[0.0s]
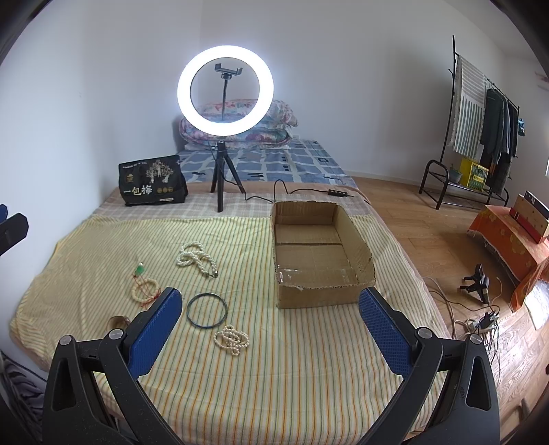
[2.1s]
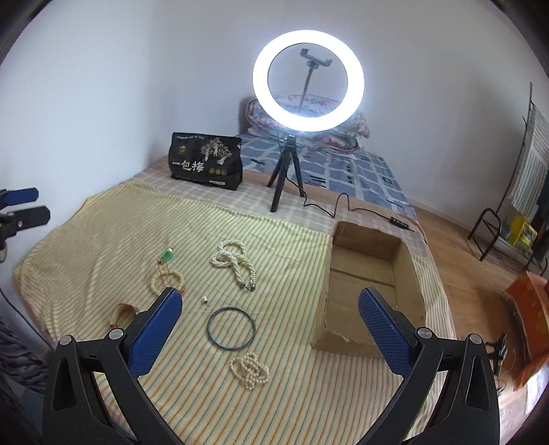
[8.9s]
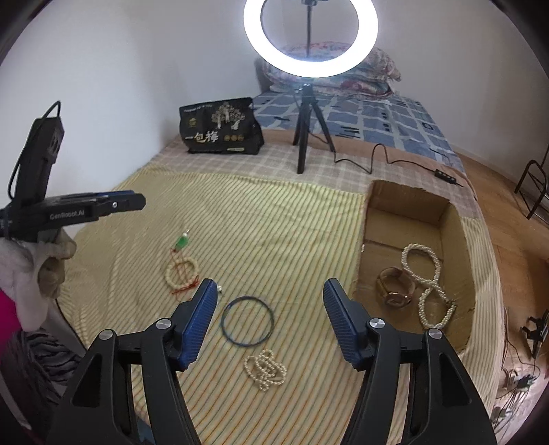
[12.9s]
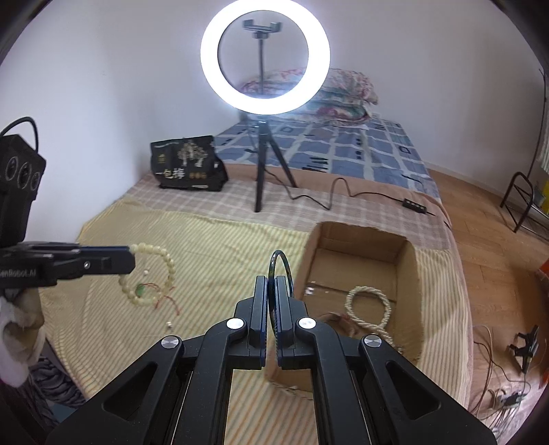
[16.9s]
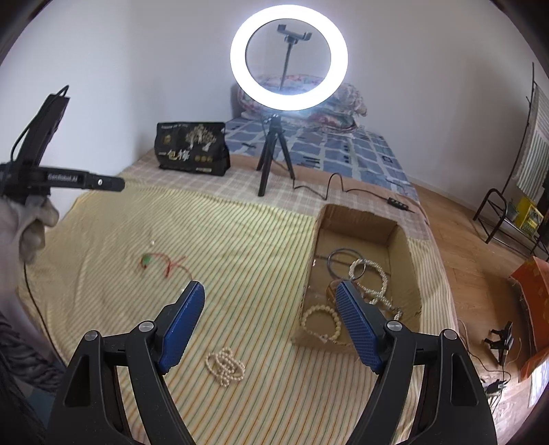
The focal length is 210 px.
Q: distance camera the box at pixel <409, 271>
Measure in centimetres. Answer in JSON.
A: {"result_cm": 29.2}
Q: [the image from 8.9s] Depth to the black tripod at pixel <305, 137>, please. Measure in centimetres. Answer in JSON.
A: {"result_cm": 43.2}
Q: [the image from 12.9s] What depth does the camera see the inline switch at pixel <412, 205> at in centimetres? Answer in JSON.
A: {"result_cm": 44.6}
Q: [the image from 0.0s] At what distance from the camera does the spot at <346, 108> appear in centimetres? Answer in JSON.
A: {"result_cm": 151.9}
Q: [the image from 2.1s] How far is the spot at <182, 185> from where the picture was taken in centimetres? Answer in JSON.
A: {"result_cm": 58.3}
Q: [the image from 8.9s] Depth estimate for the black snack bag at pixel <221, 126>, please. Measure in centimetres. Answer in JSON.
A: {"result_cm": 50.3}
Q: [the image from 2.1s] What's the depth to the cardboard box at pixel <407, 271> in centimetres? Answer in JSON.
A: {"result_cm": 34.7}
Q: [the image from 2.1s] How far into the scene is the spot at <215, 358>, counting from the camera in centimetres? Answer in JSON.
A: {"result_cm": 23.6}
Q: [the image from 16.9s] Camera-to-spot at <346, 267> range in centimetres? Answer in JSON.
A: {"result_cm": 35.2}
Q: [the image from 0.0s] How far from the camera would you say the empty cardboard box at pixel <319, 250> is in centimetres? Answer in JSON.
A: {"result_cm": 45.0}
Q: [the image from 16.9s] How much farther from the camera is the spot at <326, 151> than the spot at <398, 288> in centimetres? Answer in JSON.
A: {"result_cm": 56.2}
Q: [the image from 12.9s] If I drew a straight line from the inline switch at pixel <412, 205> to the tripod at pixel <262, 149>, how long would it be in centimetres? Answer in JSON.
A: {"result_cm": 39.6}
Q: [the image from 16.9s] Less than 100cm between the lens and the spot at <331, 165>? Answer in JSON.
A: {"result": true}
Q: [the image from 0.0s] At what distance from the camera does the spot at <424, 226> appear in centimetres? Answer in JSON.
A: {"result_cm": 118.4}
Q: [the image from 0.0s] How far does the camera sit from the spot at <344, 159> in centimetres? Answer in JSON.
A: {"result_cm": 178.5}
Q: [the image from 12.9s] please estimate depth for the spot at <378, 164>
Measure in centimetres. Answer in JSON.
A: {"result_cm": 66.7}
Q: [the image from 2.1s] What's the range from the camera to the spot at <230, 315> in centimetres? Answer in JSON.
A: {"result_cm": 29.2}
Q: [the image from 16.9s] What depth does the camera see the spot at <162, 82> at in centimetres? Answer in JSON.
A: {"result_cm": 57.7}
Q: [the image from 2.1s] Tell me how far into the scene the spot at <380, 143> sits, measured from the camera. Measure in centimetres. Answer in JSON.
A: {"result_cm": 143.7}
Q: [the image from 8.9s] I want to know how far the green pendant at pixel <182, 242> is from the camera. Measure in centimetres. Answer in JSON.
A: {"result_cm": 35.0}
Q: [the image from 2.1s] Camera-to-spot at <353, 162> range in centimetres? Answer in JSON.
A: {"result_cm": 110.3}
